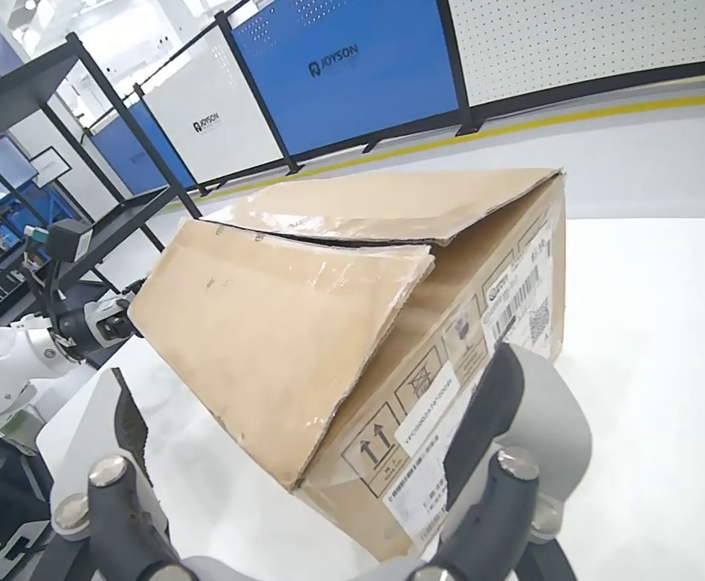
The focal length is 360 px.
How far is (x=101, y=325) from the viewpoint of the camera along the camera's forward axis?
37.3 centimetres

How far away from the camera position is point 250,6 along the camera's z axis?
244.6cm

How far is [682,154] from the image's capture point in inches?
56.91

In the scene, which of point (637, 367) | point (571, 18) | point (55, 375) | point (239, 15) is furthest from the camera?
point (239, 15)

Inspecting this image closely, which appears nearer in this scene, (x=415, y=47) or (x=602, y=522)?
(x=602, y=522)

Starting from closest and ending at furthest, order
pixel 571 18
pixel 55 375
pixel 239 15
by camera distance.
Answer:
pixel 55 375
pixel 571 18
pixel 239 15

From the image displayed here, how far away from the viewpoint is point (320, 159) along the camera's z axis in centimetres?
309.4

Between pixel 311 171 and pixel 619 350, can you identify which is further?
pixel 311 171

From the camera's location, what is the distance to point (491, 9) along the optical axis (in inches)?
76.65

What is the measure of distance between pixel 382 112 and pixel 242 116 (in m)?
1.20

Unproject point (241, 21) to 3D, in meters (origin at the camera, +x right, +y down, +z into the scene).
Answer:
(-0.758, -1.817, 2.523)

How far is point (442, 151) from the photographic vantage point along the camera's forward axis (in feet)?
7.58

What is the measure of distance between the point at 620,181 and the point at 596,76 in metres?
0.83

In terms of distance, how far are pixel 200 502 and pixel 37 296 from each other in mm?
284

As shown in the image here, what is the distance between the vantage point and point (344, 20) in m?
2.27

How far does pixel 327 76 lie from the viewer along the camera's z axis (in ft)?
8.36

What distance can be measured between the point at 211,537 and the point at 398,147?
8.727 feet

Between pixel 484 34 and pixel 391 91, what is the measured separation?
0.61 m

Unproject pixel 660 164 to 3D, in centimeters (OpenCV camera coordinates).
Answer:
(115.5, -47.1, 144.8)

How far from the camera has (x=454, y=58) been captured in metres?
2.18

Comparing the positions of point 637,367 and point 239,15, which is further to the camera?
point 239,15

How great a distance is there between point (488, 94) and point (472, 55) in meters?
0.23

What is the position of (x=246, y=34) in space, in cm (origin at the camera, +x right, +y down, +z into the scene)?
(-73.4, -174.4, 255.8)
